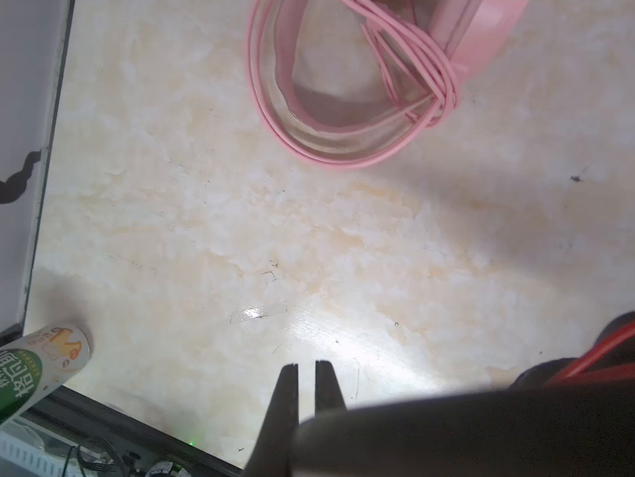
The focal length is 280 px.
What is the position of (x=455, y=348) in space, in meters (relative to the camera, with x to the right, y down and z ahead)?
(0.140, 0.105, 0.296)

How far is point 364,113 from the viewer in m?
0.266

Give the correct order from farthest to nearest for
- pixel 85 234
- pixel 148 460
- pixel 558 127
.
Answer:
pixel 148 460
pixel 85 234
pixel 558 127

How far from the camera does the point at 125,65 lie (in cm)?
27.8

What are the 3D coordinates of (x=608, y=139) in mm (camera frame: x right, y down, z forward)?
(258, -83, 255)

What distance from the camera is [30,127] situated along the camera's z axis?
1.078 feet

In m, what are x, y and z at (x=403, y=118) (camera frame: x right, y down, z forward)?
(0.082, -0.108, 0.264)

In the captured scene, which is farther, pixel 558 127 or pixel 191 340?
pixel 191 340

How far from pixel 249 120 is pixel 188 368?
0.278 m

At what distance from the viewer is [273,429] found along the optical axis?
6.7 cm

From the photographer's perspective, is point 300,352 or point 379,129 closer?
point 379,129

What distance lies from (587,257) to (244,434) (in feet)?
1.311

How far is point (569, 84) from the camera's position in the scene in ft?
0.820

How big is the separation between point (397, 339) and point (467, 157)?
183mm

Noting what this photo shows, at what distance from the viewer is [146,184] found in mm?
297

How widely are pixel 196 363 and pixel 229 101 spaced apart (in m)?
0.281

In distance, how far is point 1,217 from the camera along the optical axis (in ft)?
1.095

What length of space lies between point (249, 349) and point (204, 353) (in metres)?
0.056

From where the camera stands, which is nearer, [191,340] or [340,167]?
[340,167]

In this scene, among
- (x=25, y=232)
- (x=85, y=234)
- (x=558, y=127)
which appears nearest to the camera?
(x=558, y=127)

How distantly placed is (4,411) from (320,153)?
37.3 centimetres

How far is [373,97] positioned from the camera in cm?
26.3

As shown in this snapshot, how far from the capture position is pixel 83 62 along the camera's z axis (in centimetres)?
28.1
